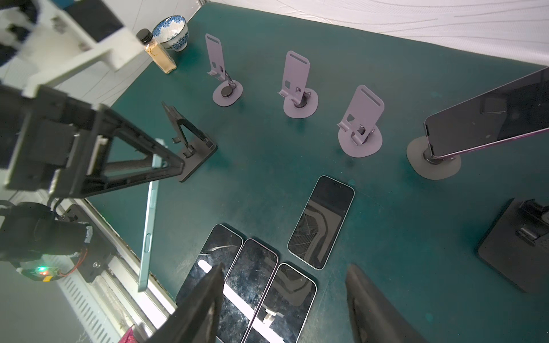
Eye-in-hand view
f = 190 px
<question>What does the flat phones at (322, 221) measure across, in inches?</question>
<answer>Something like 2.8 in.</answer>
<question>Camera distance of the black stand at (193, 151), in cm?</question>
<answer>41.9 cm, roughly.</answer>
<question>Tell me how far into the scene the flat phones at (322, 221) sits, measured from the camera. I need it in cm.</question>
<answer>That's 34.7 cm.</answer>
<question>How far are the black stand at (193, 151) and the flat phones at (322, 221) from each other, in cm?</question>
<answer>They're about 30.3 cm apart.</answer>
